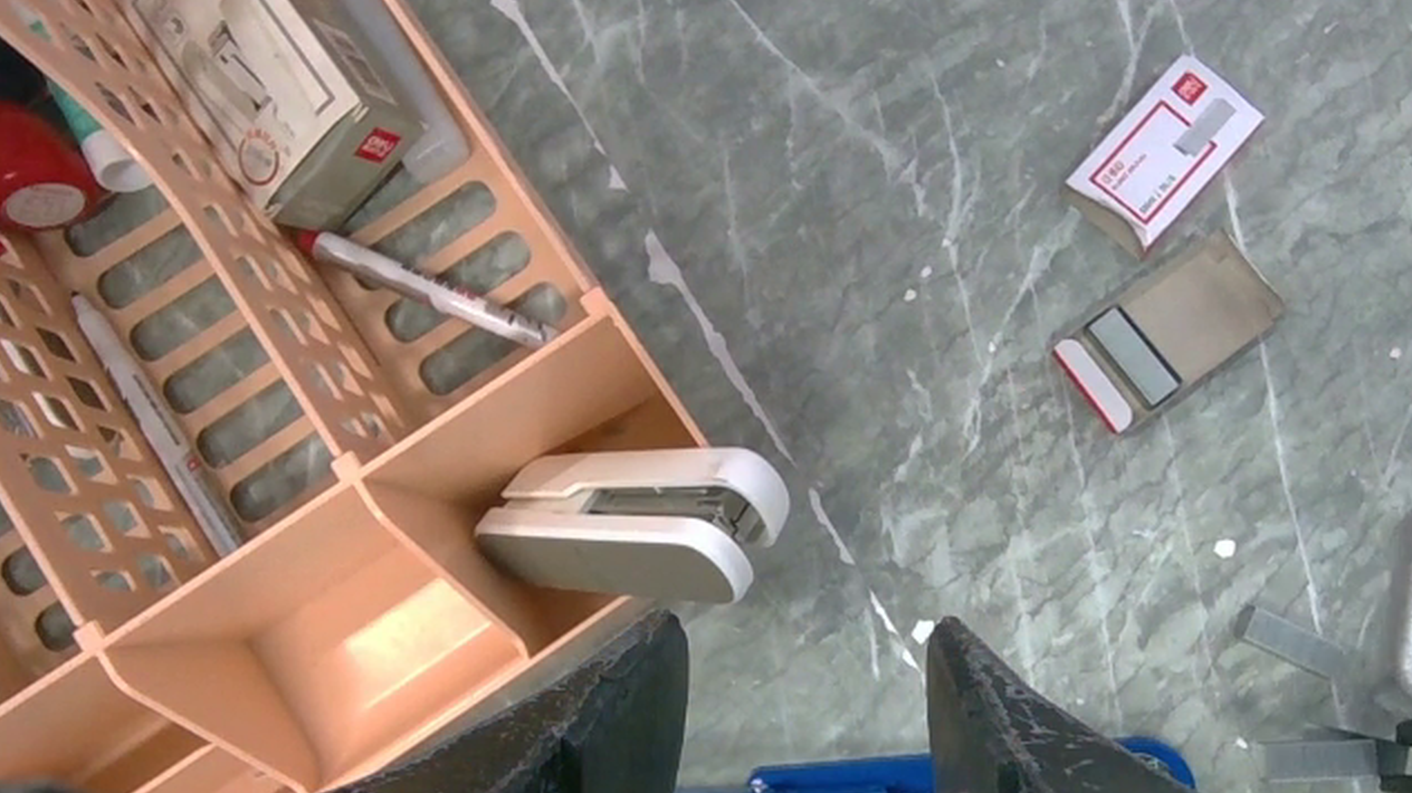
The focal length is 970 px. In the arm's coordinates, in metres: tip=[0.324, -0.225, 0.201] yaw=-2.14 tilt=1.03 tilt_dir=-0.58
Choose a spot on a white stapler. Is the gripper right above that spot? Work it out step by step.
White stapler: at (613, 521)
Going straight down, the gripper lands at: (817, 646)
Gap right in the image ≈ -0.058 m
Gap up in the image ≈ 0.033 m
Image right, in the arm's axes = (cos(yaw), sin(yaw)) = (cos(-2.14), sin(-2.14)) = (-0.539, -0.842)
Image up, in the arm's axes = (-sin(yaw), cos(yaw)) = (0.842, -0.539)
Move = gap right × image right + gap up × image up = -0.058 × (-0.539, -0.842) + 0.033 × (0.842, -0.539) = (0.059, 0.031) m
Goal = tip + move = (0.324, -0.225) + (0.059, 0.031) = (0.383, -0.194) m
Distance to move = √(0.059² + 0.031²) = 0.067 m
Lined up (within 0.02 m)? 0.067 ≥ 0.02, so no
